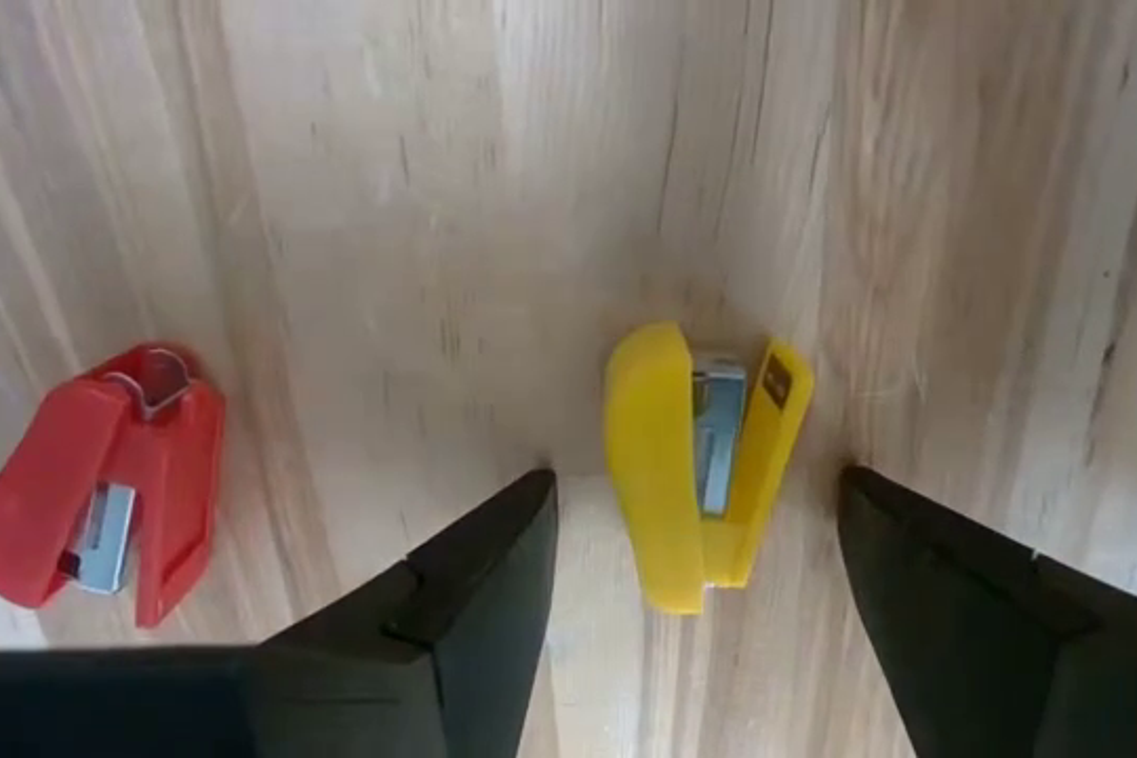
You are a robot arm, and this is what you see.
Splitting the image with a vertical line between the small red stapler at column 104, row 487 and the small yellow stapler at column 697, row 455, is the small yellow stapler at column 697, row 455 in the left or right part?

Right.

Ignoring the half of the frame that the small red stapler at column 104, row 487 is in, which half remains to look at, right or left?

Right.

